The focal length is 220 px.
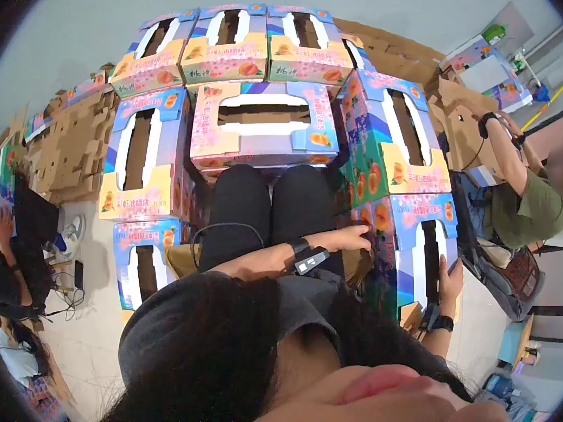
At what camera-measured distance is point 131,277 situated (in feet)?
1.663

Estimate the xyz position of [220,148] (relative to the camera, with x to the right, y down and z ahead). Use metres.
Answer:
(-0.154, -0.157, 0.513)

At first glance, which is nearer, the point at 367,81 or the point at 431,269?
the point at 431,269

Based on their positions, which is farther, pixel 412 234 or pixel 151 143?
pixel 151 143

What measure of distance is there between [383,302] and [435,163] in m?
0.410

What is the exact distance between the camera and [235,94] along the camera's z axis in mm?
541

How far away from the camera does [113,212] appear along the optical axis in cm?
44.7

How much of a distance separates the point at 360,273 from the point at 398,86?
1.886ft

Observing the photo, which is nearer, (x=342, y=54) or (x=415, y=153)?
(x=342, y=54)

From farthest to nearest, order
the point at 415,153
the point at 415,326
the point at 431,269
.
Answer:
the point at 415,153 → the point at 431,269 → the point at 415,326

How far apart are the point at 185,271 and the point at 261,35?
0.692 metres

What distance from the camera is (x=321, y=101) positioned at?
22.63 inches

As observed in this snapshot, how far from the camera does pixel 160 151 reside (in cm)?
50.3

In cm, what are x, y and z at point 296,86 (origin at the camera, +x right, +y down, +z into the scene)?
(4.2, -37.8, 57.4)

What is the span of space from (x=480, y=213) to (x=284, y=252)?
75.6 cm

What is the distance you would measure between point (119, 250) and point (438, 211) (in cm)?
91.7

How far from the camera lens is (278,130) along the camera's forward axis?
0.545m

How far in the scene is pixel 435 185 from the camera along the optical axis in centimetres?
47.5

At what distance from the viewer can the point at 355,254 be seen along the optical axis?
52.8 cm

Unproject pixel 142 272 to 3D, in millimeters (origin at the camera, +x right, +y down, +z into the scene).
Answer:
(-504, 223, 641)

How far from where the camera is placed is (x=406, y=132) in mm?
583

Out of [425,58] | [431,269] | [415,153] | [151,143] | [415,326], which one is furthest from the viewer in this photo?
[425,58]

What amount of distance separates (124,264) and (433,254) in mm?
873
